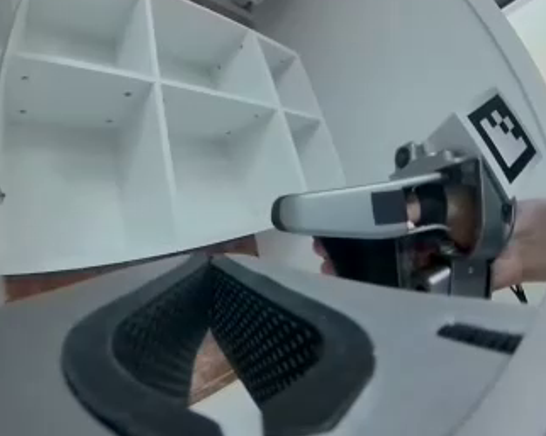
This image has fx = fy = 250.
camera proximity the spot at pixel x=265, y=72 vs the spot at pixel x=251, y=236: The spot at pixel x=265, y=72
the spot at pixel x=7, y=65 distance to camera: 20.5 centimetres
depth of the spot at pixel x=143, y=145: 44.8 centimetres
farther from lens, the spot at pixel x=156, y=207 or the spot at pixel x=275, y=124: The spot at pixel x=275, y=124
distance from camera to the spot at pixel x=63, y=21: 38.3 centimetres
the spot at pixel x=7, y=65–the spot at pixel x=156, y=207 distance: 35.6 centimetres
3D distance between the spot at pixel x=251, y=236 and the spot at pixel x=143, y=145: 53.1 centimetres
